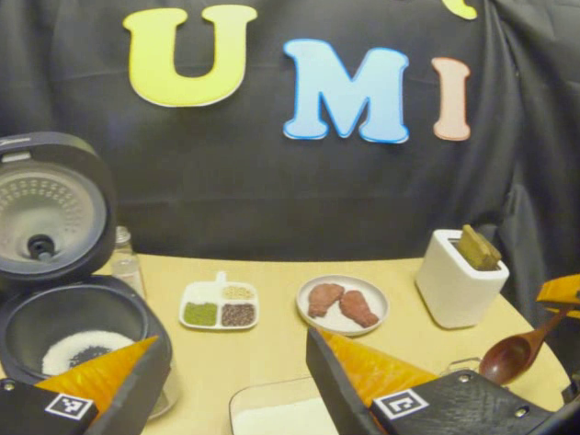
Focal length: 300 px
Depth comparison between the light wooden table at (235, 361) and point (58, 146): which is farther?

the light wooden table at (235, 361)

Tell me the distance between the camera and the small white divided dish at (219, 307). Give it in cm. Round it.

60 centimetres

Which sits in front relative to the camera, point (236, 261) or the round white plate at (342, 302)?

the round white plate at (342, 302)

Where along the depth axis is the cooker at (51, 320), counting from the camera? Give it in cm. Round it.

34 centimetres

